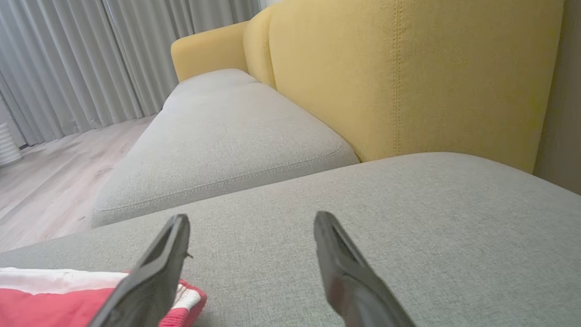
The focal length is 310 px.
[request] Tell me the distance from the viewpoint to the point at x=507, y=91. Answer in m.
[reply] around 0.558 m
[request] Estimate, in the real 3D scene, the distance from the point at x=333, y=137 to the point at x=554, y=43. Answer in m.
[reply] around 0.373 m
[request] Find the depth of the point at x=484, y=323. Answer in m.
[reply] around 0.192 m
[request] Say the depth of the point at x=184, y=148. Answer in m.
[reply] around 0.679 m
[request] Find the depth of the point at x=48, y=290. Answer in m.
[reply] around 0.224 m
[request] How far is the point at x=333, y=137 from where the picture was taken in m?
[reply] around 0.666 m
